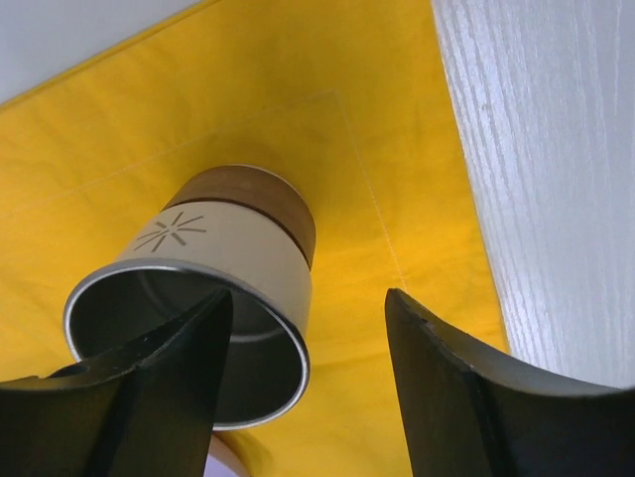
Ignoring sideways offset, the yellow cloth near (322,93) is ahead of the fingertips along the tool axis by 6 cm.
The cup near (236,229) is located 4 cm from the end effector's fingertips.
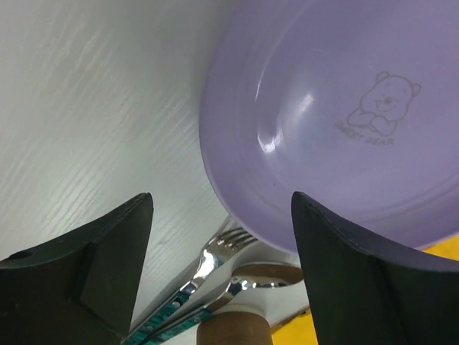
Ignoring sideways offset, the plate near (331,102) is ahead of the fingertips along the tool axis by 5 cm.
The spoon near (259,275) is located 10 cm from the end effector's fingertips.
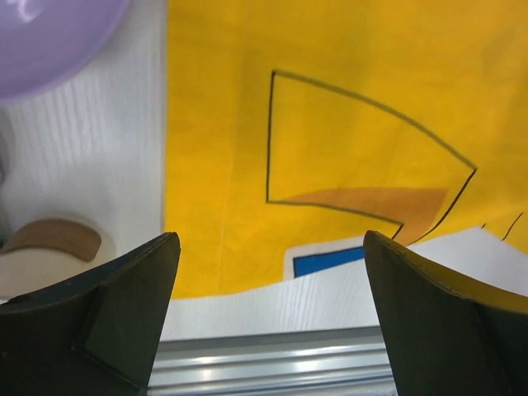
Ignoring sideways offset, the yellow cloth near (332,120) is ahead of the fingertips along the tool axis by 9 cm.
